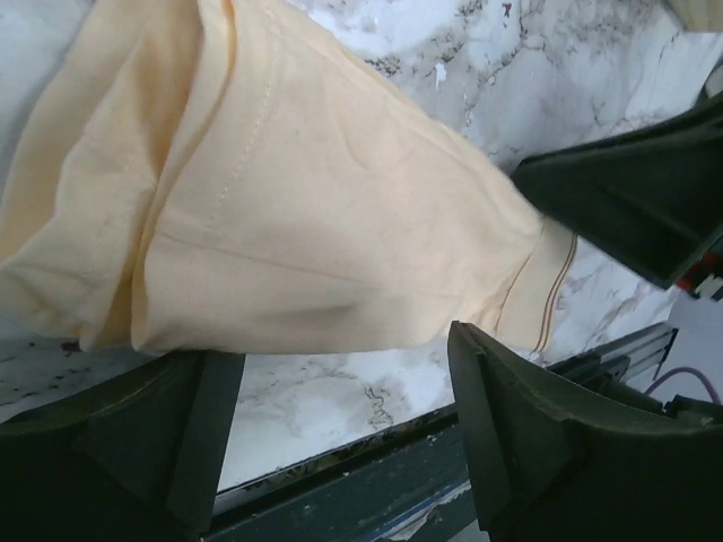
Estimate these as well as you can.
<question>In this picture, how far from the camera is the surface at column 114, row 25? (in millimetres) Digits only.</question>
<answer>100</answer>
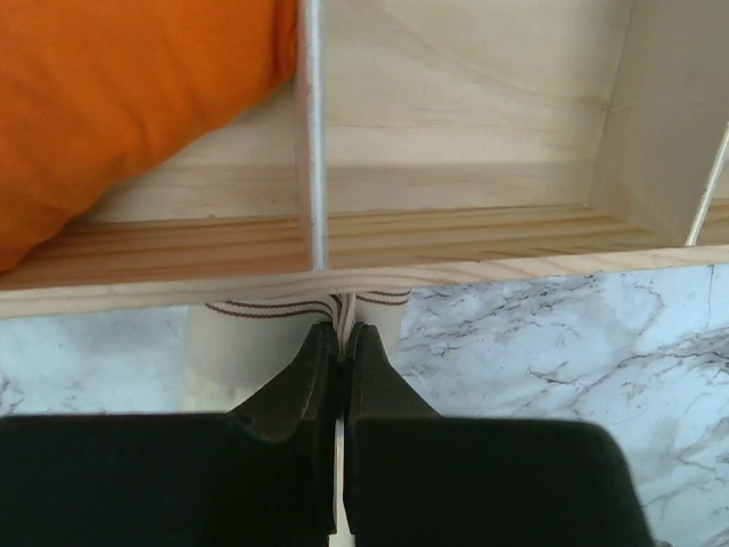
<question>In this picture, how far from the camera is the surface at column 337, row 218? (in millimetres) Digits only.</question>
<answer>143</answer>
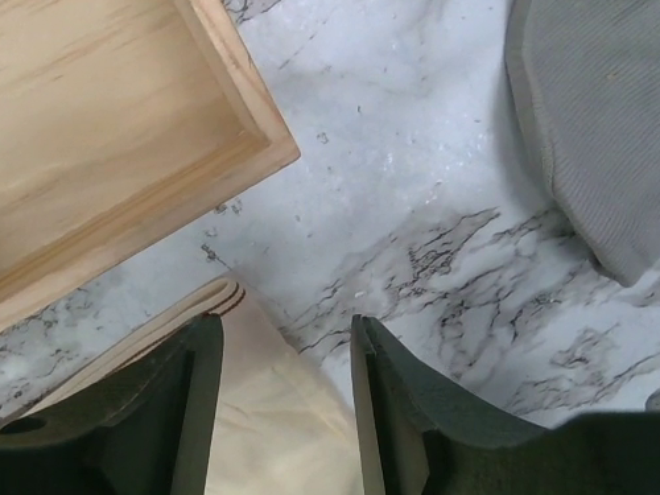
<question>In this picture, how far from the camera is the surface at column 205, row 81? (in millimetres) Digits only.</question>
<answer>159</answer>
